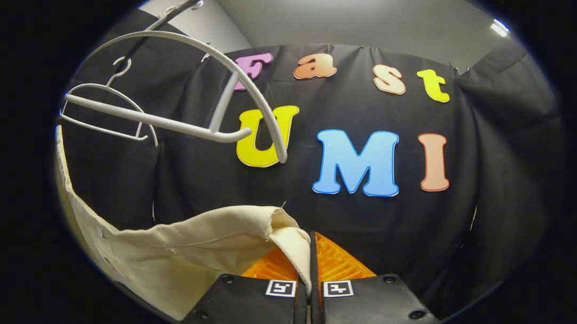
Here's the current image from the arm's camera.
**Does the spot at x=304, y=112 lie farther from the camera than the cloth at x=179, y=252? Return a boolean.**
true

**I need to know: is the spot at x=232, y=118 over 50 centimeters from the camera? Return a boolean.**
true

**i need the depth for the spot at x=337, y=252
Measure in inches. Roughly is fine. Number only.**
4

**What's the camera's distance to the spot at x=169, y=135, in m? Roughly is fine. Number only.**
0.79

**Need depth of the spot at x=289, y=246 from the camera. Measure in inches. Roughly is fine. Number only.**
4

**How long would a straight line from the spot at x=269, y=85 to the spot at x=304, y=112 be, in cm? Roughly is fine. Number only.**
28

